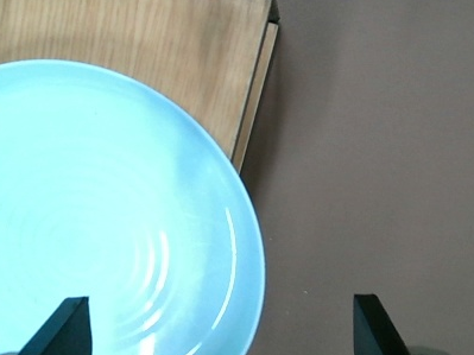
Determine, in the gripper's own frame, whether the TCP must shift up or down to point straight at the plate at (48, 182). up
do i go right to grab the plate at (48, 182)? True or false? false
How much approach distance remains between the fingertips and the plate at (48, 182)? 2.0 inches
